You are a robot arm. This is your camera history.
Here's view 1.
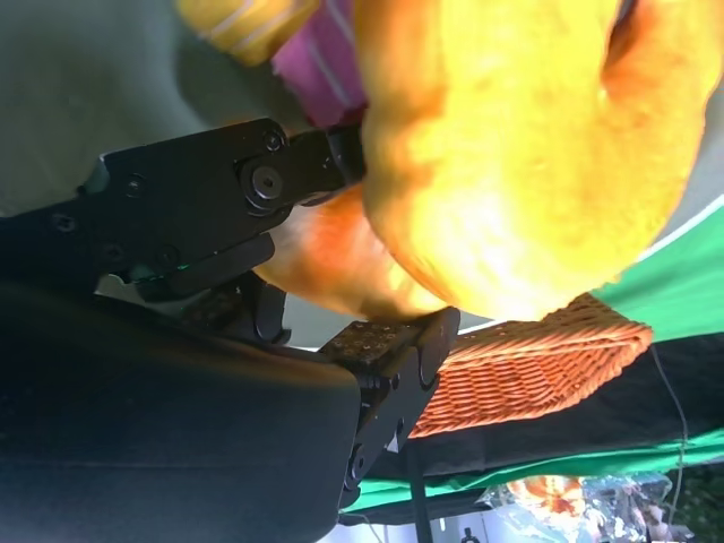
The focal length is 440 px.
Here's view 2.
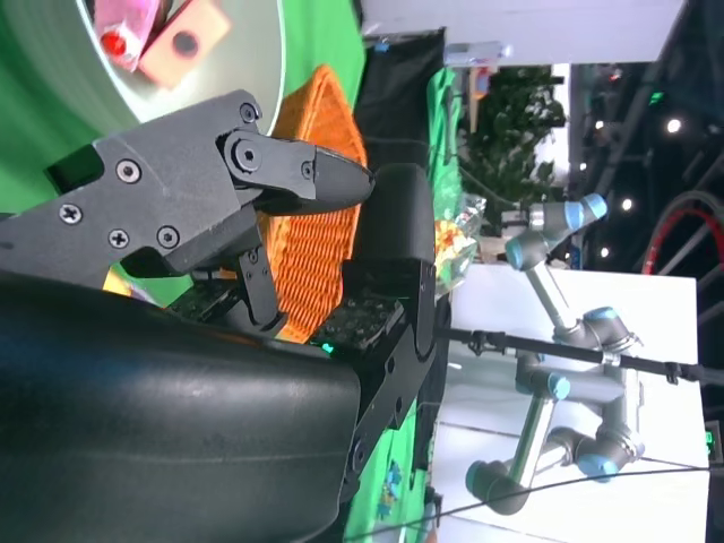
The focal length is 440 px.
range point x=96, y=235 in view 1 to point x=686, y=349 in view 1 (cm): 98.2
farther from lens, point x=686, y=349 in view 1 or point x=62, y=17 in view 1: point x=686, y=349 in view 1
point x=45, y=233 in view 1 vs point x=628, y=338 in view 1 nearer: point x=45, y=233 in view 1
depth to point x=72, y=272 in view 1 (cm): 6.3
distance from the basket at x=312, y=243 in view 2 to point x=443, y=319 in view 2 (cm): 78.0
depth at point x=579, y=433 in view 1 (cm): 76.7
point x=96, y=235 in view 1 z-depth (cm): 6.5
